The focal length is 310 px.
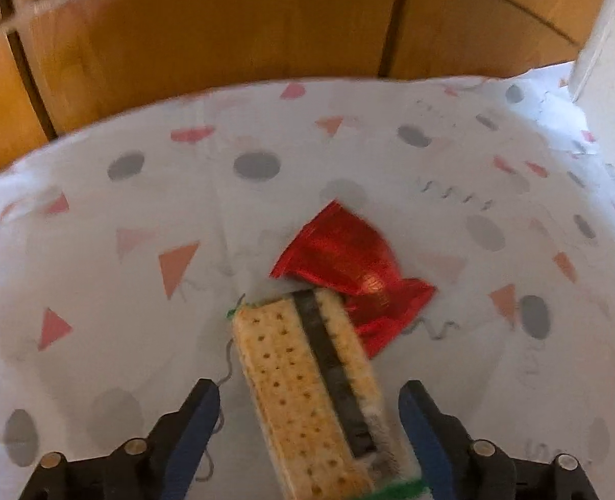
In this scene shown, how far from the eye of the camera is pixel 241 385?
122 mm

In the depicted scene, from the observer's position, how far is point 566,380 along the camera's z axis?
0.13m

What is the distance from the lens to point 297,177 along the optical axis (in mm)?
199

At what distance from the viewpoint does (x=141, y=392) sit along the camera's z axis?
114 millimetres

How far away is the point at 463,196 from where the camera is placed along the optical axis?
0.21 meters

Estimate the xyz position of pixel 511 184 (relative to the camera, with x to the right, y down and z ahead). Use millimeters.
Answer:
(180, -66, 233)

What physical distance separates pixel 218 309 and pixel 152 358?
0.131 feet

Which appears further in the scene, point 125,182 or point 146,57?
point 146,57

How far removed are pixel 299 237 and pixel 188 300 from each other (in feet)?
0.21

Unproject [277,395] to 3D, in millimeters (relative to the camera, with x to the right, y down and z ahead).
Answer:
(-11, 53, 106)

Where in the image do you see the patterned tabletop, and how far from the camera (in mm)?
(81, 250), 156 mm

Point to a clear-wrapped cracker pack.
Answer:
(311, 403)

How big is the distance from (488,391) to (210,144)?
23.8 cm

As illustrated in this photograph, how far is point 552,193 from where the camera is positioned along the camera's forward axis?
0.787 feet

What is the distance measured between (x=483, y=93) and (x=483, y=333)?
1.170 feet

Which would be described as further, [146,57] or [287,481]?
[146,57]

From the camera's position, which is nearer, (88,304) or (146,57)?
(88,304)

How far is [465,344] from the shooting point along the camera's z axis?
0.14 meters

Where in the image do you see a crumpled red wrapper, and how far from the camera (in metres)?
(352, 265), 0.140 metres

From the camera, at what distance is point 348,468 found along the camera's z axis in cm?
9.0
